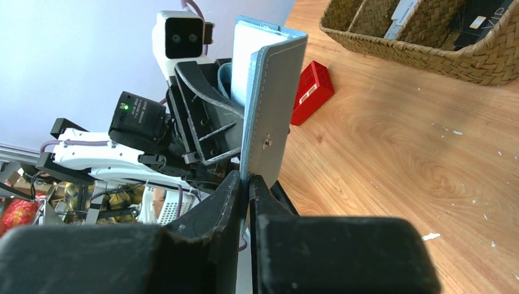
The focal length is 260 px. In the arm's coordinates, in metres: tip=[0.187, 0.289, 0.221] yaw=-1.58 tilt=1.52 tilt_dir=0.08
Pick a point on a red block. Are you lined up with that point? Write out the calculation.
Red block: pixel (316, 91)
Where the gripper would land, going straight down: (442, 231)
Error right in the image ~ -0.089 m
Error up in the image ~ 0.235 m
Image right, in the arm's axes = (cos(yaw), sin(yaw)) = (cos(-1.58), sin(-1.58)) = (-0.009, -1.000)
Image up, in the arm's axes = (-sin(yaw), cos(yaw)) = (1.000, -0.009)
Move = error right * image right + error up * image up = -0.089 * (-0.009, -1.000) + 0.235 * (1.000, -0.009) = (0.236, 0.087) m
New position = tip + move = (0.187, 0.289) + (0.236, 0.087) = (0.423, 0.376) m
Distance to move = sqrt(0.236**2 + 0.087**2) = 0.252 m
Lined up (within 0.02 m)? 0.252 >= 0.02, so no
